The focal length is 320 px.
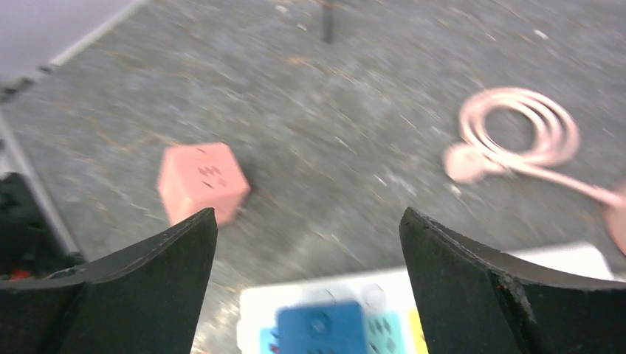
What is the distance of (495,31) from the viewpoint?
0.381 m

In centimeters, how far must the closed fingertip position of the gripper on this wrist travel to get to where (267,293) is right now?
15.9

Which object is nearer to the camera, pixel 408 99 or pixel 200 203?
pixel 200 203

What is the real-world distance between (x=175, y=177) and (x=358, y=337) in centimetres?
19.6

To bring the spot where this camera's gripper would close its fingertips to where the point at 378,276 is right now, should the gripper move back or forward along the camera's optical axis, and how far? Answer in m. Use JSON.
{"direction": "forward", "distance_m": 0.121}

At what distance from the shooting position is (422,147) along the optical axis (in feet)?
1.114

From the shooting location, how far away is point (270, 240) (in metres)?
0.325

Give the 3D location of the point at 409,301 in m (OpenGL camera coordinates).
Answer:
(0.080, -0.101, -0.260)

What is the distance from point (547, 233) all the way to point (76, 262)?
1.567ft

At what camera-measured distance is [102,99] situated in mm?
426

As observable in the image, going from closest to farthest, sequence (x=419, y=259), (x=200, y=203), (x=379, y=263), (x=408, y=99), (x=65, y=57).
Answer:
(x=419, y=259), (x=200, y=203), (x=379, y=263), (x=408, y=99), (x=65, y=57)

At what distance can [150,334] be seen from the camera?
0.288 ft

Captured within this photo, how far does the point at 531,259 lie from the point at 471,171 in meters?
0.090

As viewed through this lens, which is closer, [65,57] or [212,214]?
[212,214]

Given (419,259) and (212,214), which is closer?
(419,259)

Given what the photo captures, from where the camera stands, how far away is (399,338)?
0.824ft

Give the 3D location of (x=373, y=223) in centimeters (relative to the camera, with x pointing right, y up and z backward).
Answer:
(6.1, -4.5, -31.8)

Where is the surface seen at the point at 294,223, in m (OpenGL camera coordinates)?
(-0.018, -0.046, -0.329)

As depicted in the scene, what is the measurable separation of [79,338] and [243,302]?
23.1cm

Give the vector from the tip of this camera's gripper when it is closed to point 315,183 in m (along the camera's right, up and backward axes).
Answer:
(0.006, 0.011, -0.192)

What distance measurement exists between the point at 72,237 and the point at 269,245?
0.229 m

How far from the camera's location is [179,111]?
401 mm

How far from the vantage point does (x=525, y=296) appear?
0.204 ft

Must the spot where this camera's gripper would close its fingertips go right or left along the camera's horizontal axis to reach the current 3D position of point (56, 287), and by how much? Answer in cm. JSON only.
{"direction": "left", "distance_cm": 4.4}

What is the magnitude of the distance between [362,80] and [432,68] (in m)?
0.083

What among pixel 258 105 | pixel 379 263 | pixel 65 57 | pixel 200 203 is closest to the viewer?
pixel 200 203

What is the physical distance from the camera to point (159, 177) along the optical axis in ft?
1.213
